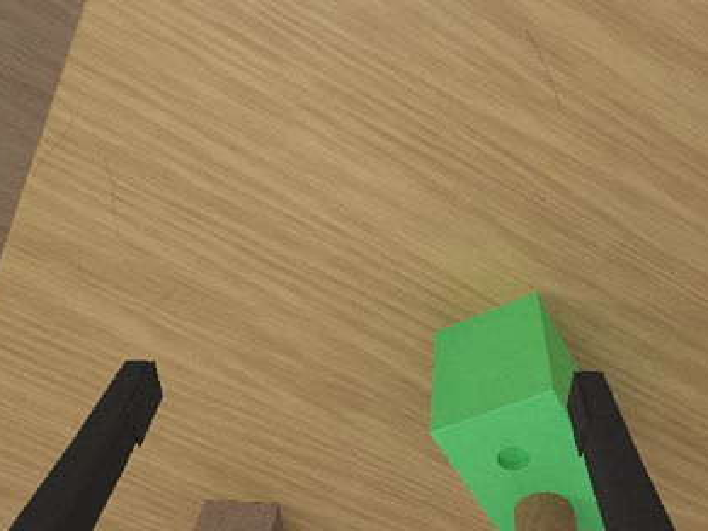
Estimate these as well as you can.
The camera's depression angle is 57°.
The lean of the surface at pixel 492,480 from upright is 90°.
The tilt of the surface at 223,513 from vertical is 0°.
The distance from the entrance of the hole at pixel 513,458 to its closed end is 0.5 cm.
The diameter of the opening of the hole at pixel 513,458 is 1.3 cm.
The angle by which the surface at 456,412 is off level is 90°.
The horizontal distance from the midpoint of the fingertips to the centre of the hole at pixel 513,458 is 11.5 cm.
